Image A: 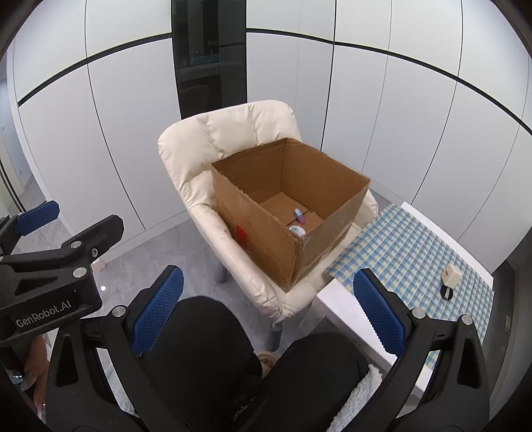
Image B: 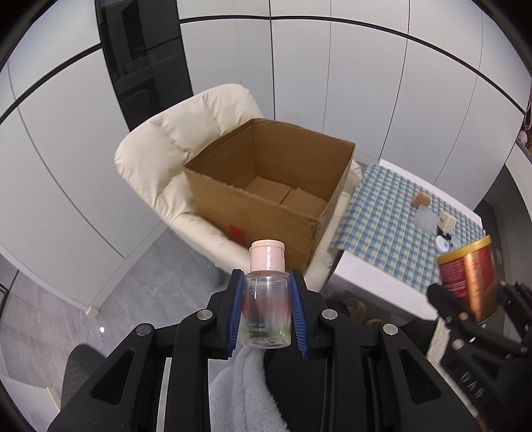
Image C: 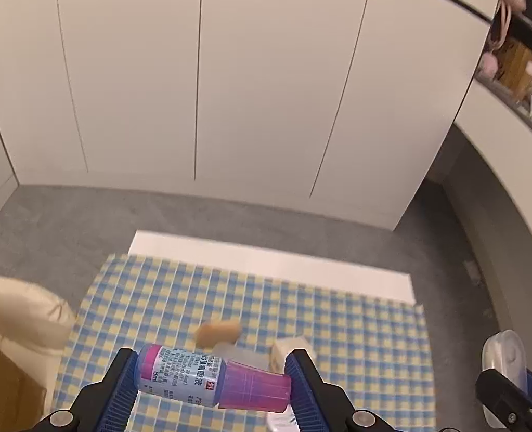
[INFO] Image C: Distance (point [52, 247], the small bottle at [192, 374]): 120.4 cm.
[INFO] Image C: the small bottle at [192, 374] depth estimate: 9.3 cm.
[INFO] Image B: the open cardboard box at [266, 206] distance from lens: 33.2 cm.
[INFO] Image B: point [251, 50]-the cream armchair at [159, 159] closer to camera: The cream armchair at [159, 159].
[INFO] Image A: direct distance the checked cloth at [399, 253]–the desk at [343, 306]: 26.1 cm.
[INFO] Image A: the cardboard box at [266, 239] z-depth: 42.7 cm.
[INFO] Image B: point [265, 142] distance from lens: 56.7 cm.
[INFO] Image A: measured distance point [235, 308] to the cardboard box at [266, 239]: 58.0 cm.
